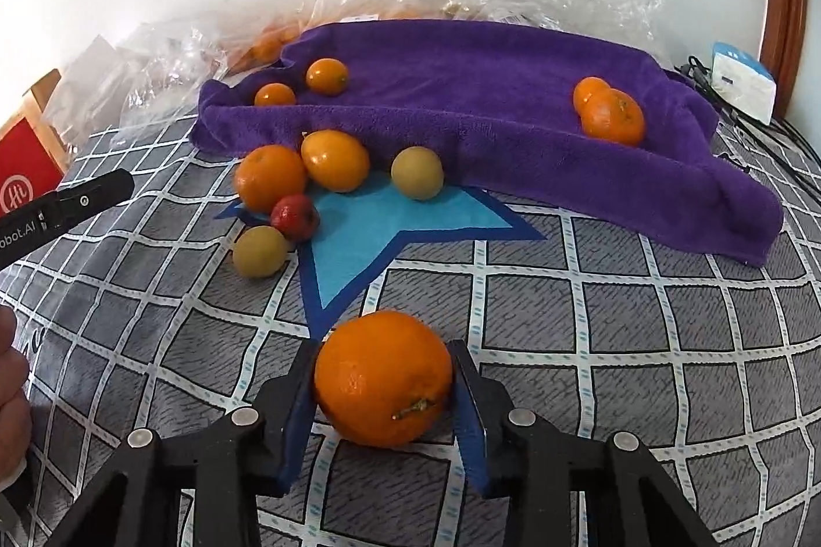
Query: As a shutter curtain closes across the frame starting from the right, which is hidden last, the yellow fruit near (260, 250) or the green-yellow fruit near (416, 172)? Format: JSON
Result: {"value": "the yellow fruit"}
Query: If this photo were flipped left to right, would the yellow fruit near (260, 250) appear to the left or right of the green-yellow fruit near (416, 172)? Format: JSON
Result: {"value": "right"}
